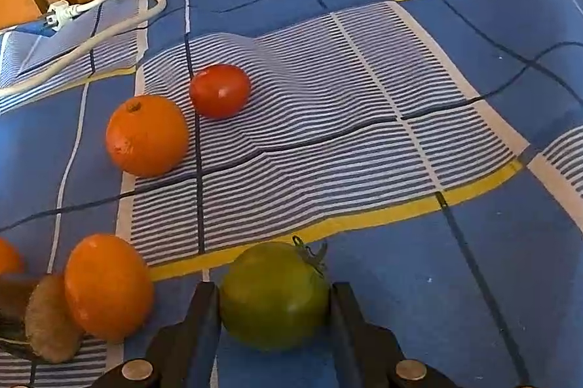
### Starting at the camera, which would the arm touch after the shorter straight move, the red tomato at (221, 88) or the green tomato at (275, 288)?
the green tomato

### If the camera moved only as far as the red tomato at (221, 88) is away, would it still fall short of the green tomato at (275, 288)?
no

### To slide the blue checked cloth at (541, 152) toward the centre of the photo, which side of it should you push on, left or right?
right

